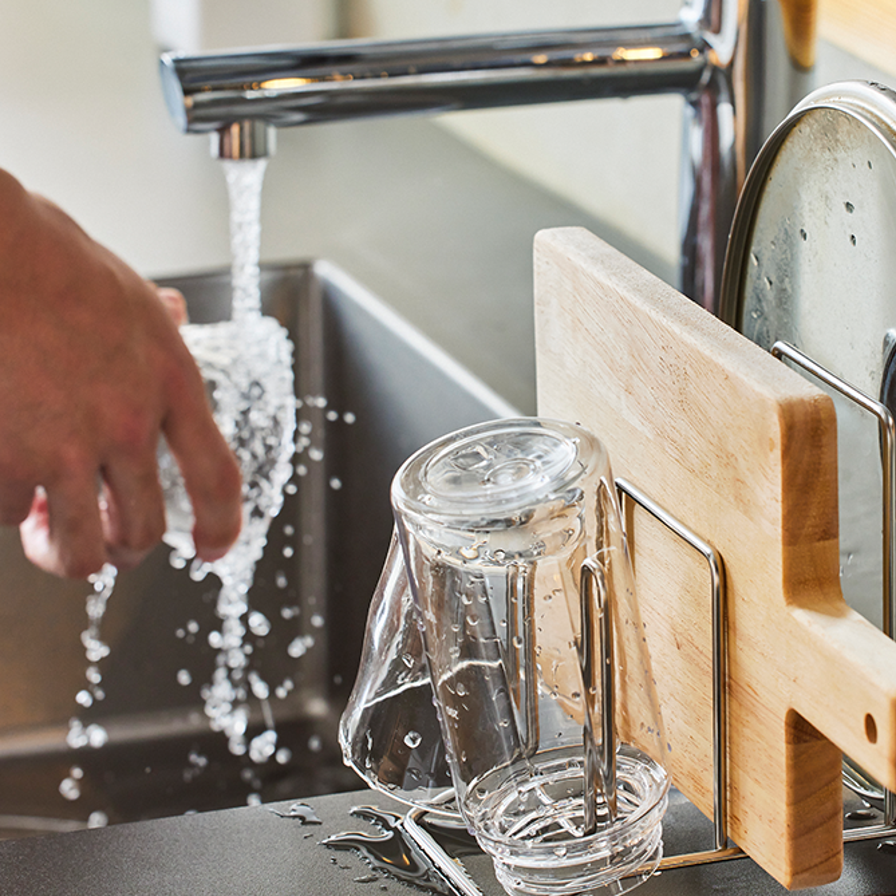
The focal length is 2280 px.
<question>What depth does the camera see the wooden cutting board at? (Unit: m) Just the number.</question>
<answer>0.640</answer>
